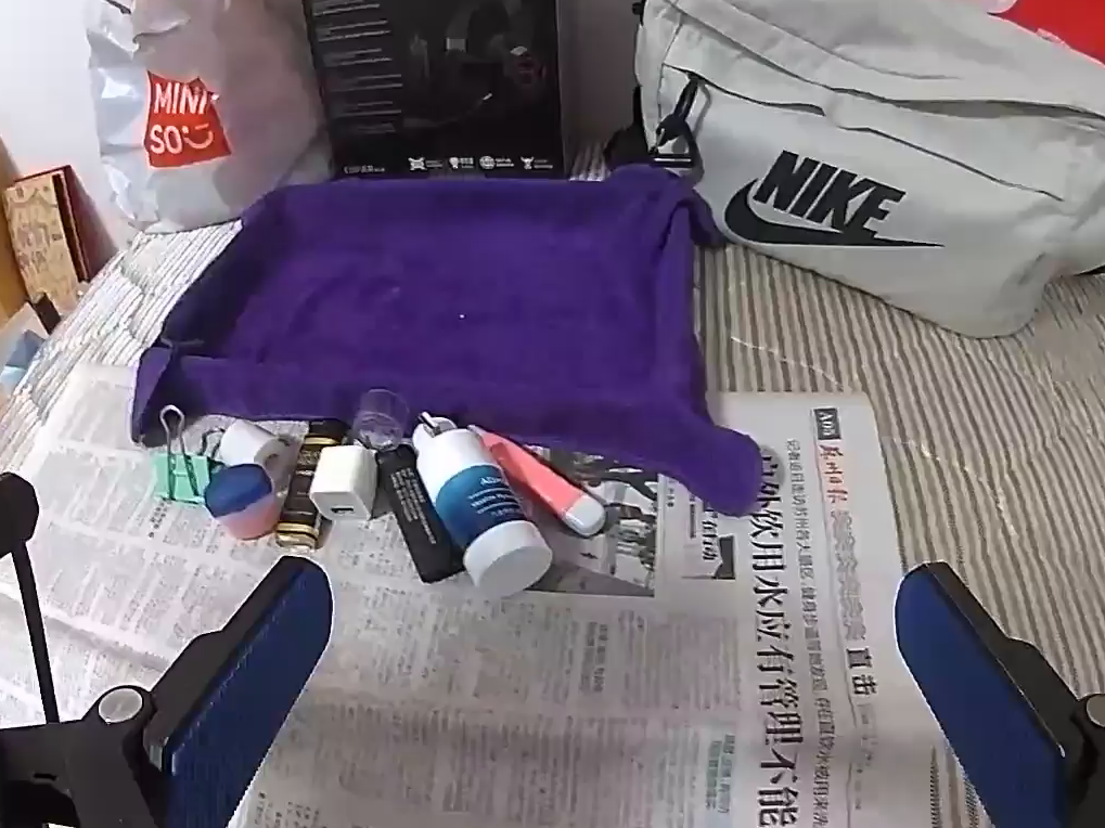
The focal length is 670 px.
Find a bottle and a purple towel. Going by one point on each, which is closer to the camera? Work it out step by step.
Bottle: pixel (506, 553), depth ≈ 26.0 cm
Purple towel: pixel (525, 308), depth ≈ 41.4 cm
Compare the depths: 26.0 < 41.4
Answer: bottle
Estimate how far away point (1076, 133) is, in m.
0.302
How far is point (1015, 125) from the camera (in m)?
0.322
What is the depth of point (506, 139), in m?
0.515
